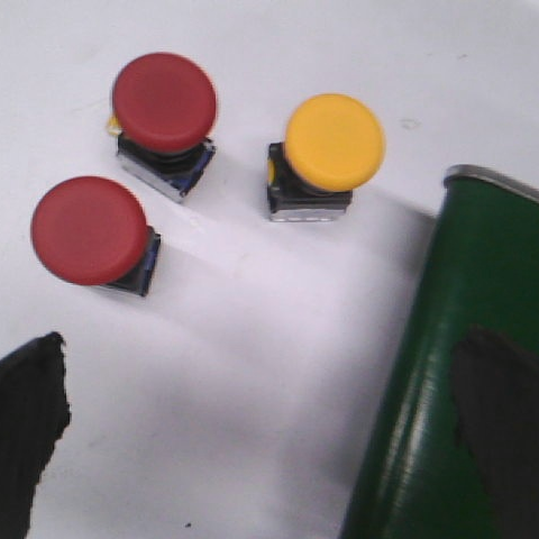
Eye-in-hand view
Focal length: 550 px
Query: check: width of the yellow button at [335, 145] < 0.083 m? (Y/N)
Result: Y
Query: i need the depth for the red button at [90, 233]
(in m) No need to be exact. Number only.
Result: 0.19
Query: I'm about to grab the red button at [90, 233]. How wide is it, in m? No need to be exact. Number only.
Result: 0.04
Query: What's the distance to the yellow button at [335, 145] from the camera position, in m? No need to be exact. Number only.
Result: 0.20
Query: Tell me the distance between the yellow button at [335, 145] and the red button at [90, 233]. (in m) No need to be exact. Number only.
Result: 0.09
